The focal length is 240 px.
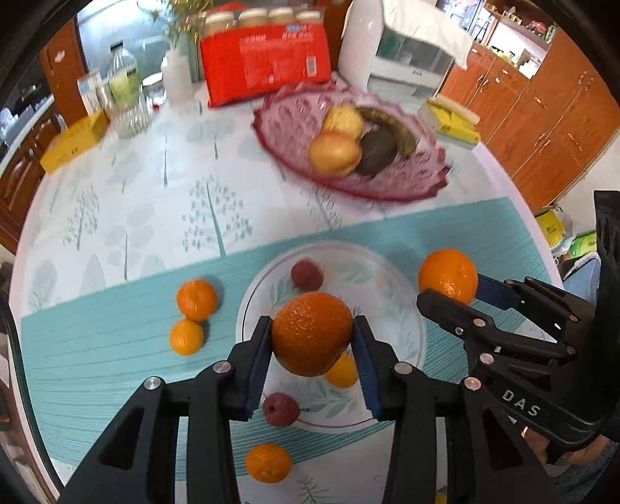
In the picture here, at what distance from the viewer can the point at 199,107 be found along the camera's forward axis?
37.3 cm

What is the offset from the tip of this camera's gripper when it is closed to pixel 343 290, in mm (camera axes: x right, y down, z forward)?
(38, -5, 122)

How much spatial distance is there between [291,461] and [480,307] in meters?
0.300

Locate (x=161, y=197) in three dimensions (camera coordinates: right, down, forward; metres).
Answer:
(-0.200, -0.089, 0.272)

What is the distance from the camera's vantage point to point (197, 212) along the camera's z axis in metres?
0.269

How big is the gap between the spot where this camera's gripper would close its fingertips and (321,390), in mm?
117

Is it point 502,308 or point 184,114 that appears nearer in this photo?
point 502,308

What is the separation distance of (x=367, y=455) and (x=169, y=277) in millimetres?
287

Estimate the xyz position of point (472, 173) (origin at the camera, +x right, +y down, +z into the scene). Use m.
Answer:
(0.352, -0.191, 0.395)

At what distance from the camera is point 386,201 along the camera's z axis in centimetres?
22.4

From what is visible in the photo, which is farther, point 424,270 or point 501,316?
point 501,316

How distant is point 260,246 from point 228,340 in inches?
4.25

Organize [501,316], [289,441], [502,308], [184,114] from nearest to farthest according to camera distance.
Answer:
1. [502,308]
2. [289,441]
3. [501,316]
4. [184,114]

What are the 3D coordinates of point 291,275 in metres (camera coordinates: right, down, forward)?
(-0.016, 0.012, 0.234)

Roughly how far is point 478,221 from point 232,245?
1.291 ft

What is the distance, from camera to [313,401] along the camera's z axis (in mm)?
202

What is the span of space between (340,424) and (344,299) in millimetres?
132

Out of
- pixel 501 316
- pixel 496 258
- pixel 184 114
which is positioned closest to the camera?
pixel 501 316

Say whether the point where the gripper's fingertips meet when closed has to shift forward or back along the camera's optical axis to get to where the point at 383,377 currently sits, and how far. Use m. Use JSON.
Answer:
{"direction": "back", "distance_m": 0.058}

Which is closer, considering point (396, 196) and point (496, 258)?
point (396, 196)

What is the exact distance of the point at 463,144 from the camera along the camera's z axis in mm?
428

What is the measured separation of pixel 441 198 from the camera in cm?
33.9

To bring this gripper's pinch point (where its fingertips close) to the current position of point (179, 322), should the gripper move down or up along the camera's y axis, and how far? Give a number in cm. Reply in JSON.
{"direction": "down", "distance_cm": 2.0}

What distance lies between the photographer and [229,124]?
1.151ft

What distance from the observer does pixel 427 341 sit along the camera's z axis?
0.239 metres

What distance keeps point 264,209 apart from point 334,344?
21.7 centimetres

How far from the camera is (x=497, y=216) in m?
0.353
